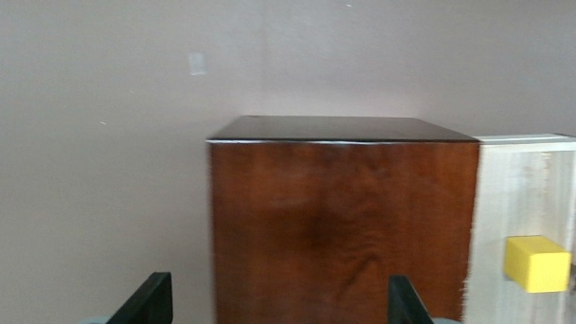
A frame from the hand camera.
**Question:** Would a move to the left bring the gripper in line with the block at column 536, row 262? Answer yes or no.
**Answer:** No

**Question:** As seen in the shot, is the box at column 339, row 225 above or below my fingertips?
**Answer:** In the shot, the box at column 339, row 225 is above the fingertips.

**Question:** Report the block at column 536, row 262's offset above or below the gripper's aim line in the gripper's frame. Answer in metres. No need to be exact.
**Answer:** The gripper should go 0.09 metres down.

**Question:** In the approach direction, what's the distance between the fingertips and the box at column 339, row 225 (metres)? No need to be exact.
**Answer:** Still 0.19 metres.

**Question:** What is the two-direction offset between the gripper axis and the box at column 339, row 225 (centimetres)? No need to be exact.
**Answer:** It's 4 centimetres right and 3 centimetres down in the gripper's frame.

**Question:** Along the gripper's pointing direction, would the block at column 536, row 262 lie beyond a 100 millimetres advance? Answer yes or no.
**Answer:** Yes

